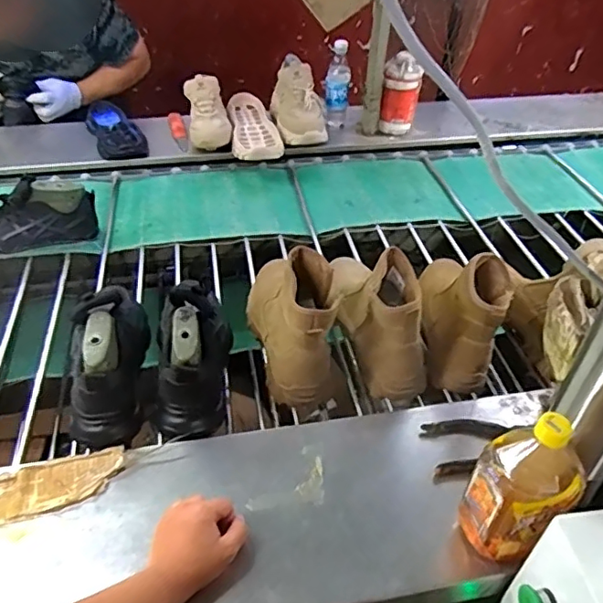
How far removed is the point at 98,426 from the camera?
0.762 metres

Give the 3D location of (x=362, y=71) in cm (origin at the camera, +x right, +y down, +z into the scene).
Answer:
(16.9, -63.7, 155.2)

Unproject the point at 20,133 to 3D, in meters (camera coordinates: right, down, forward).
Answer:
(-0.803, -0.479, 1.600)

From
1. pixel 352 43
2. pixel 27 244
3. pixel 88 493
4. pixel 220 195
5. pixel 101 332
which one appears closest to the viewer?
pixel 88 493

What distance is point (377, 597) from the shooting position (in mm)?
596

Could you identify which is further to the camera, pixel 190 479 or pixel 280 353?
pixel 280 353

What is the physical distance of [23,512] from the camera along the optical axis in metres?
0.674

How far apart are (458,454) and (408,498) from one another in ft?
0.337

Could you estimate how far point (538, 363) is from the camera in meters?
0.888

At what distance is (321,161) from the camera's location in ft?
4.970

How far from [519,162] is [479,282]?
33.17 inches

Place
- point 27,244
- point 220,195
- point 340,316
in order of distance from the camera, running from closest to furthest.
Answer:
point 340,316 < point 27,244 < point 220,195

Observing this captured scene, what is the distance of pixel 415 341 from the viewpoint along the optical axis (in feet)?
2.587

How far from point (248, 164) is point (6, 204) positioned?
59.1 centimetres

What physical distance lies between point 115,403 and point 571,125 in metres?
1.581

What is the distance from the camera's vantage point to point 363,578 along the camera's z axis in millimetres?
608

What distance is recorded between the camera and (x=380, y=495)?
0.696 metres

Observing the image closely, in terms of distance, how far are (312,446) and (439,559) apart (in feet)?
0.681

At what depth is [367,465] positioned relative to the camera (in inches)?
28.75

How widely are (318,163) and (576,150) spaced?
752mm

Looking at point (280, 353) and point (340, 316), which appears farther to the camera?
point (340, 316)

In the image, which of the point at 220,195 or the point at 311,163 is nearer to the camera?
the point at 220,195

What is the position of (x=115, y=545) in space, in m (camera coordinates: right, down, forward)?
(-0.215, 0.282, 0.646)
